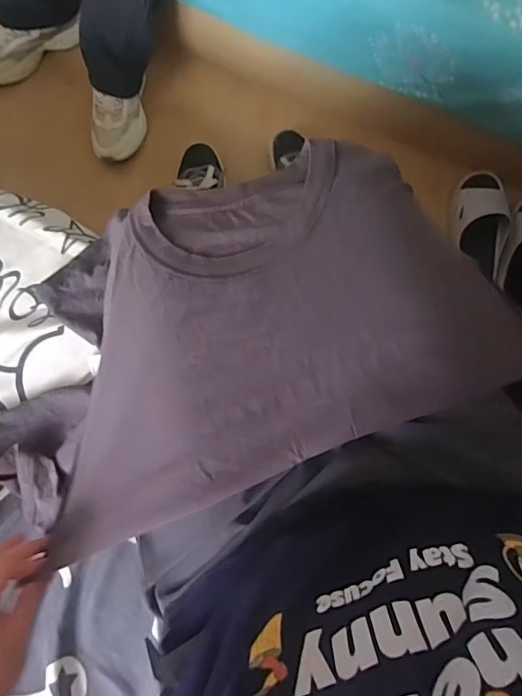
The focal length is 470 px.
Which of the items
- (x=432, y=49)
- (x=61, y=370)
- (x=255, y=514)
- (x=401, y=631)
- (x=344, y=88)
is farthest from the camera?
(x=344, y=88)

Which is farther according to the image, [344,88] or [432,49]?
[344,88]

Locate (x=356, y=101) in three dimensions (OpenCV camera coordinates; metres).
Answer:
(0.236, -0.611, 1.083)

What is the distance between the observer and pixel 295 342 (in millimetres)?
435

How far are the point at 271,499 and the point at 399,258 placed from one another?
0.248 m

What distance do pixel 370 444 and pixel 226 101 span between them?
0.891 metres

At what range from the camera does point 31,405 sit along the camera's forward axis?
0.585 meters

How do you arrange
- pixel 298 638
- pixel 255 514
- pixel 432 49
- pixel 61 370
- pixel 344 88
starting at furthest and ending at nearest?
pixel 344 88
pixel 432 49
pixel 61 370
pixel 255 514
pixel 298 638

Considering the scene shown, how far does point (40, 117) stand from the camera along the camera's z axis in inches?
42.97

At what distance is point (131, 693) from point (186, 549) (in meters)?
0.259

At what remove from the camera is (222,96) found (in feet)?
3.318

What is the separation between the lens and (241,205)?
45.5 centimetres

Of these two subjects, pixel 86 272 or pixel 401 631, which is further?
pixel 86 272

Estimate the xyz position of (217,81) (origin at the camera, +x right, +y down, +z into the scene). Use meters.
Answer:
(-0.102, -0.625, 1.023)

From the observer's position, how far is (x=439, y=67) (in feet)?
2.560

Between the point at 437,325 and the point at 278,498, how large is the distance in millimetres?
208

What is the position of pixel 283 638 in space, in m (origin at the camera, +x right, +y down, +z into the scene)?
(0.014, 0.169, 0.298)

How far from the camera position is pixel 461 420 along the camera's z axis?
410mm

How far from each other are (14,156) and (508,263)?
1.186 metres

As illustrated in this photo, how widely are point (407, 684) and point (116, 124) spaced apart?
100.0 centimetres

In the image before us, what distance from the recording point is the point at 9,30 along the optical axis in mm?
944

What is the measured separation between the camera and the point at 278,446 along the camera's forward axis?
16.49 inches

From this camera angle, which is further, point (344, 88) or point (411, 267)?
point (344, 88)
